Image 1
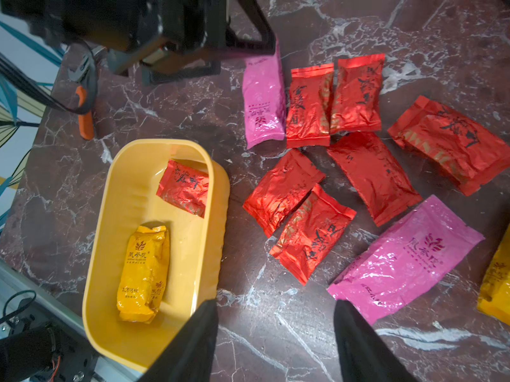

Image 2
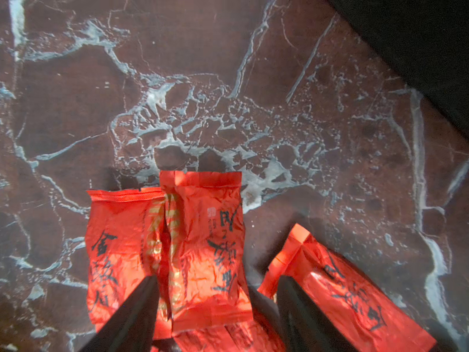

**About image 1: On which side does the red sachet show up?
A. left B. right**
B. right

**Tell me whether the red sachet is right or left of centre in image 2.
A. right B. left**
A. right

